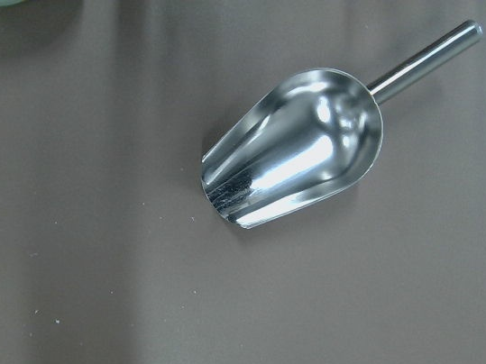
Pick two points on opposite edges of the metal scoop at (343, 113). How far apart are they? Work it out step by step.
Actual size ≈ 8.4 cm
Endpoints: (309, 70), (377, 155)
Size in pixels = √((377 − 309)² + (155 − 70)²) = 109 px
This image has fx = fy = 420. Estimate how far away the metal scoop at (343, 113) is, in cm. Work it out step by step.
Distance = focal length × actual size ÷ size in pixels = 420 × 8.4 ÷ 109 = 32.4 cm
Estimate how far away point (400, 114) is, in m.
0.36
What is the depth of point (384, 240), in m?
0.36
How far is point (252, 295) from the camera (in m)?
0.35
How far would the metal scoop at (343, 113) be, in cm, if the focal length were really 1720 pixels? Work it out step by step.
Distance = focal length × actual size ÷ size in pixels = 1720 × 8.4 ÷ 109 = 132.6 cm
